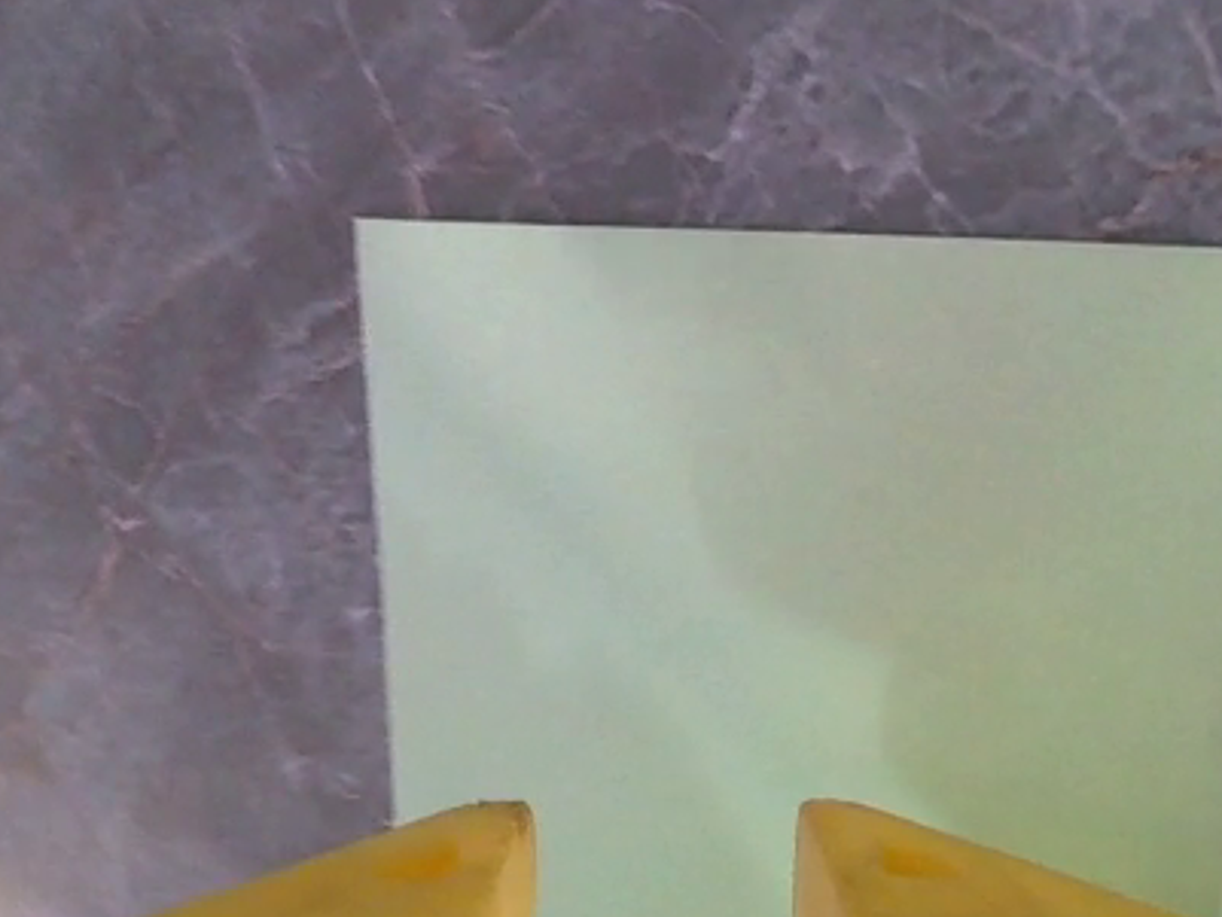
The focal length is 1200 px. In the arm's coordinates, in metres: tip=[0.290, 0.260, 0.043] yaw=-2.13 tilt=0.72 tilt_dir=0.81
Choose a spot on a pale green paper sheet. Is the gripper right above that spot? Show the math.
Pale green paper sheet: pixel (769, 519)
Going straight down, the gripper lands at: (833, 730)
Error right in the picture ~ -0.007 m
Error up in the picture ~ 0.019 m
Picture right, in the arm's axes = (cos(yaw), sin(yaw)) = (cos(-2.13), sin(-2.13)) = (-0.531, -0.848)
Picture up, in the arm's axes = (-sin(yaw), cos(yaw)) = (0.848, -0.531)
Move = error right * picture right + error up * picture up = -0.007 * (-0.531, -0.848) + 0.019 * (0.848, -0.531) = (0.020, -0.004) m
Target = tip + move = (0.290, 0.260) + (0.020, -0.004) = (0.310, 0.256) m
Length of the move = sqrt(0.020**2 + (-0.004)**2) = 0.02040 m
Lined up (within 0.02 m)? 0.02040 >= 0.02, so no
